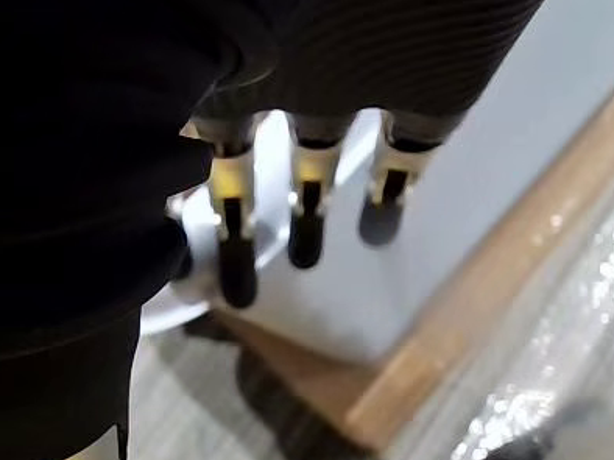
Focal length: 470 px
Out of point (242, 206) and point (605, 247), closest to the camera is point (242, 206).
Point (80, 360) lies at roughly 6cm from the camera.
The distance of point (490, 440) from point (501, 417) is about 3cm.
